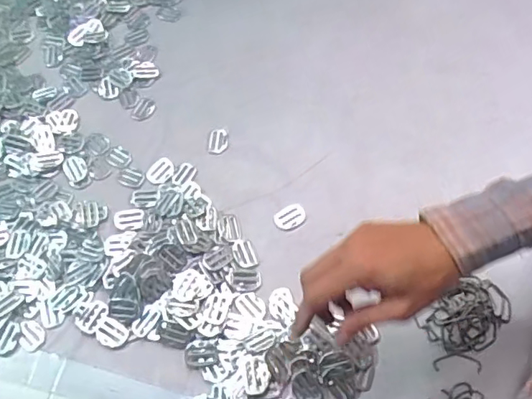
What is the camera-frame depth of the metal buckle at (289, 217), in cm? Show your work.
Edge pixels: (275, 225), (304, 209)
Physical size across the view: about 3.8 cm
Apparent size = sqrt((304 - 275)^2 + (225 - 209)^2) = 33 px
Focal length: about 530 px
Distance from the camera = focal length * physical size / apparent size = 530 * 3.8 / 33 = 61.0 cm
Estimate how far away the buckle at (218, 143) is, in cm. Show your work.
Edge pixels: (218, 129), (218, 154)
Physical size across the view: about 3.1 cm
Apparent size = 154 - 129 = 25 px
Distance from the camera = focal length * physical size / apparent size = 530 * 3.1 / 25 = 65.7 cm
